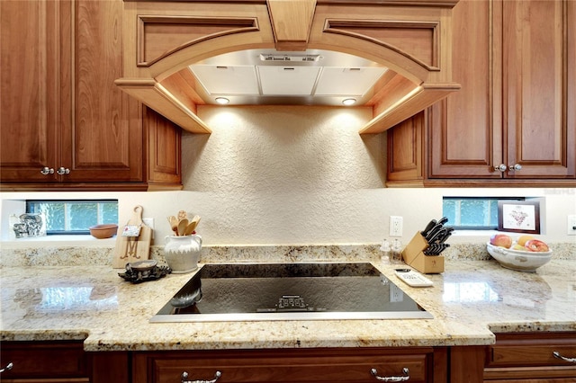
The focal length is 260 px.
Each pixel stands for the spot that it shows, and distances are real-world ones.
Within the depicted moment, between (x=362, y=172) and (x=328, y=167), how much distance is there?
0.70 ft

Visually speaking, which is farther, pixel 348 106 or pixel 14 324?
pixel 348 106

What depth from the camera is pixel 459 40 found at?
1.23 meters

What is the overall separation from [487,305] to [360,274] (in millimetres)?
581

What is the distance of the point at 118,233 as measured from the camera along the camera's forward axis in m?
1.47

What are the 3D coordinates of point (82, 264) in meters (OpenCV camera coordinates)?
(-1.19, 0.42, 1.48)

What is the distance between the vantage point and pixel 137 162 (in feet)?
3.86

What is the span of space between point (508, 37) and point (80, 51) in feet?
6.63

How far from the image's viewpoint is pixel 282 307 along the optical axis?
1.04 metres

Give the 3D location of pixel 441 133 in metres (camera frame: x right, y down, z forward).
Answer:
(0.72, -0.27, 1.21)

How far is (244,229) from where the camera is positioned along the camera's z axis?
5.30 feet

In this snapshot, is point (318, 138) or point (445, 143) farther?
point (318, 138)

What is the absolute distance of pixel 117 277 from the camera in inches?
51.9

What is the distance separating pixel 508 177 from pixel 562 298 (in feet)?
1.81

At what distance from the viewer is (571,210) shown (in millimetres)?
1585

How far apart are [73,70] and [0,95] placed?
1.10 ft

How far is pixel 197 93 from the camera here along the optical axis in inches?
55.0

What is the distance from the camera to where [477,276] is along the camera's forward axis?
4.37ft

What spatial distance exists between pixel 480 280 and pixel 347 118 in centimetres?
113

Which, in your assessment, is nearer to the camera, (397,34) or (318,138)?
(397,34)

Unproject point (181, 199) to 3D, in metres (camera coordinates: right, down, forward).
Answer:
(-0.66, 0.05, 1.59)
